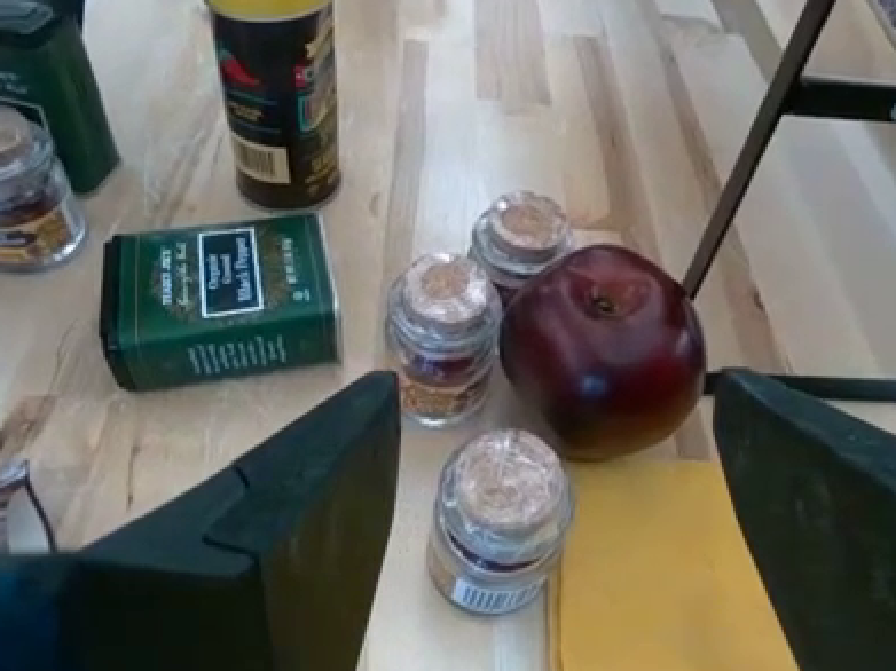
> The red apple — depth?
0.229 metres
> The green tin near (221,308) — depth?
0.265 metres
> Any idea how wide the green tin near (221,308) is?
0.080 metres
> how wide would u say the red apple is
0.062 metres
> The red apple near (601,346) and the green tin near (221,308): distance?
0.136 metres
